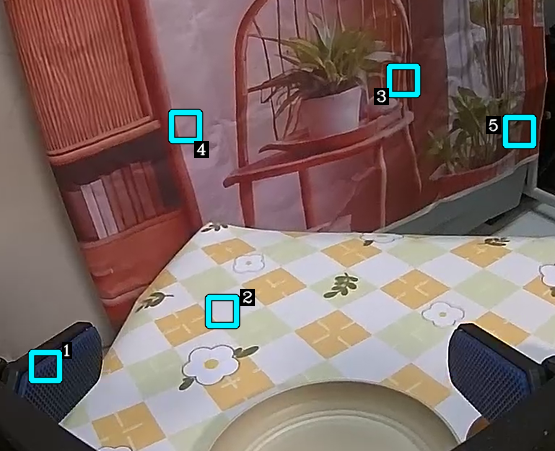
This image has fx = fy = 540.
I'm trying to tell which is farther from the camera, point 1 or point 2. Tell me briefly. Between point 2 and point 1, the one that lies farther from the camera is point 2.
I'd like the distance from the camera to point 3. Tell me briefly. In this image, the depth of point 3 is roughly 108.5 cm.
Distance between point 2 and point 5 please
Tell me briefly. The segment joining point 2 and point 5 has a length of 110.4 cm.
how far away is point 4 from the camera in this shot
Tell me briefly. The z-distance from the camera to point 4 is 88.2 cm.
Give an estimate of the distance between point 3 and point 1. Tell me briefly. The straight-line distance between point 3 and point 1 is 108.1 cm.
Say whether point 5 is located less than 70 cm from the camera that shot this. No
